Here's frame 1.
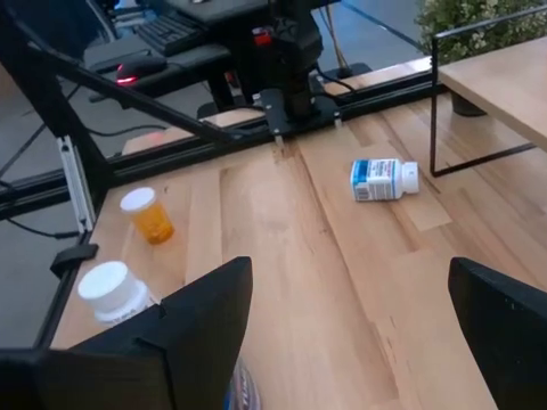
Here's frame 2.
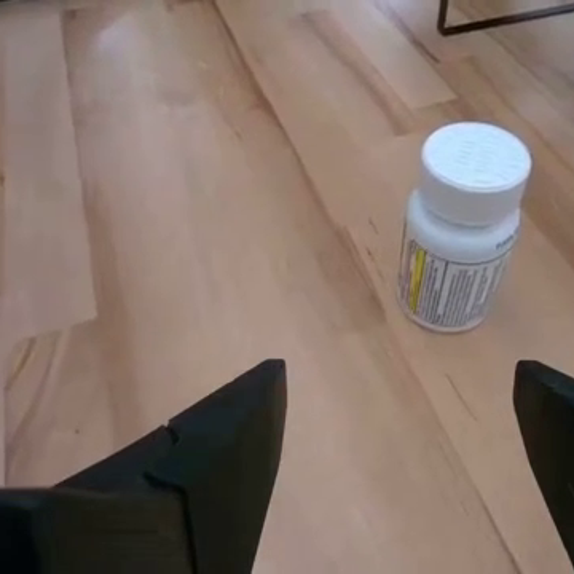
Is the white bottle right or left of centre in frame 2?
right
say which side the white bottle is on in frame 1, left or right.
right
